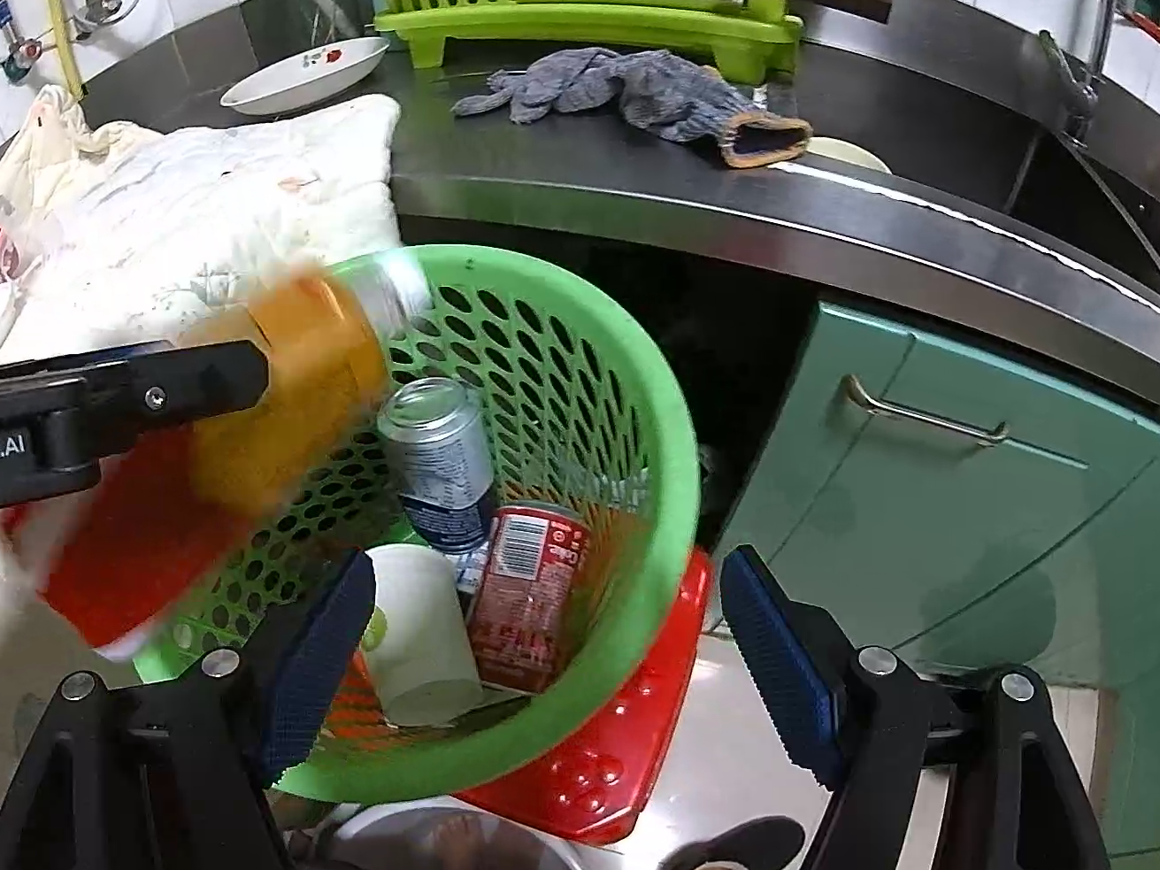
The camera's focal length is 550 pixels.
Query: Compared with 8.6 cm, is the red can seen at <528, 597> narrower? Answer yes or no.
Result: Yes.
Query: With the bottle as the destination, does the red can seen at <528, 597> travel closer to the camera or farther from the camera?
Result: Closer.
Query: which way would the bottle have to go, left or right, to be in the middle of the frame horizontally?
Result: Right.
Query: How does the bottle compare with the silver can seen at <440, 465> in distance from the camera? Answer closer or farther.
Result: Closer.
Query: Is the silver can seen at <440, 465> narrow enough for gripper fingers that max out at 10 cm? Answer yes or no.
Result: Yes.
Query: Imagine someone sliding the red can seen at <528, 597> over to the bottle. Right or left, in the image?
Result: Left.
